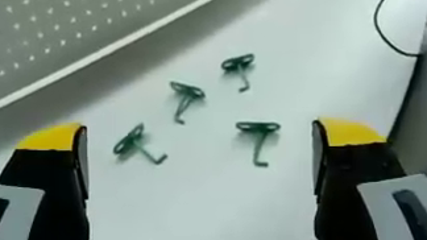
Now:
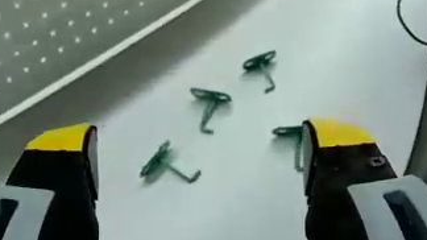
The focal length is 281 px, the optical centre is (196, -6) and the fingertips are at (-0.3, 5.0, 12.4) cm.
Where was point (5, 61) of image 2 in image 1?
[14, 49]
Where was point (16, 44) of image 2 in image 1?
[24, 35]
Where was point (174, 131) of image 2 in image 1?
[149, 119]
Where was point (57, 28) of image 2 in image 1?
[61, 23]
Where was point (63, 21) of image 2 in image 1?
[67, 18]
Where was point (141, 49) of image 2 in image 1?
[136, 47]
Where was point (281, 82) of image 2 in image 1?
[256, 83]
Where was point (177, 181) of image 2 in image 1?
[145, 161]
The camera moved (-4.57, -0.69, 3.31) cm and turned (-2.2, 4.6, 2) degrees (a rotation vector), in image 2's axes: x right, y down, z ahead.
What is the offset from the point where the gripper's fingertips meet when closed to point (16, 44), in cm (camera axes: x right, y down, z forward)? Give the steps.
Same point in image 1: (24, 35)
Lens distortion: large, but it mostly cancels out here
Without the rotation = (24, 35) rotated by (2.2, -4.6, -2) degrees = (-6, 33)
Disparity in x = -6 - 16 = -22 px
Pixels from centre = -6 - 196 = -202 px
Depth = (focal length * move right - pixels from centre * move ahead) / disparity = (281 * (-4.57) - (-202) * 3.31) / (-22) = (-1284.17 - (-668.62)) / (-22) = -615.55 / (-22) = 28.0 cm
Right of the camera ~ -21.3 cm
Down from the camera ~ 5.8 cm
From the fingertips = (right, down, depth) - fingertips = (-21.3, 5.8, 28.0) - (-0.3, 5.0, 12.4) = (-21.0, 0.8, 15.6) cm
Would closing now pinch that exact spot? no
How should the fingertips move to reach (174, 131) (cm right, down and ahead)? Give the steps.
Same point in image 1: (149, 119)
Lens distortion: large, but it mostly cancels out here
Without the rotation = (149, 119) rotated by (2.2, -4.6, -2) degrees = (131, 110)
Disparity in x = 131 - 174 = -43 px
Pixels from centre = 131 - 196 = -65 px
Depth = (focal length * move right - pixels from centre * move ahead) / disparity = (281 * (-4.57) - (-65) * 3.31) / (-43) = (-1284.17 - (-215.15)) / (-43) = -1069.02 / (-43) = 24.9 cm
Right of the camera ~ -2.1 cm
Down from the camera ~ 13.3 cm
From the fingertips = (right, down, depth) - fingertips = (-2.1, 13.3, 24.9) - (-0.3, 5.0, 12.4) = (-1.8, 8.3, 12.5) cm
Would closing now pinch that exact spot? no
